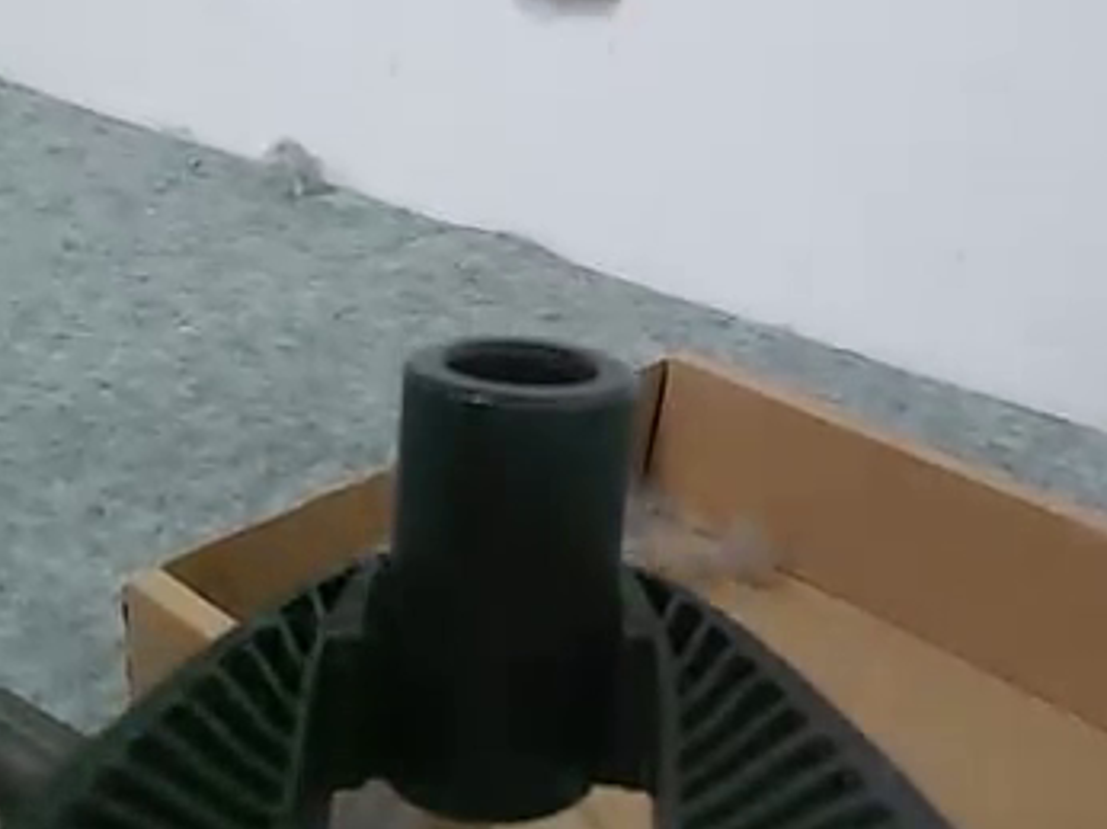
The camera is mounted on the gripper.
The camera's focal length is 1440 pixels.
A grasp on the black sleeve requires a jaw opening of about 1.9 centimetres.
Lengthwise, the black sleeve comes in at around 3.8 centimetres.
The image puts the box at a depth of 30.1 centimetres.
The estimated depth of the black sleeve from the camera is 10.7 centimetres.
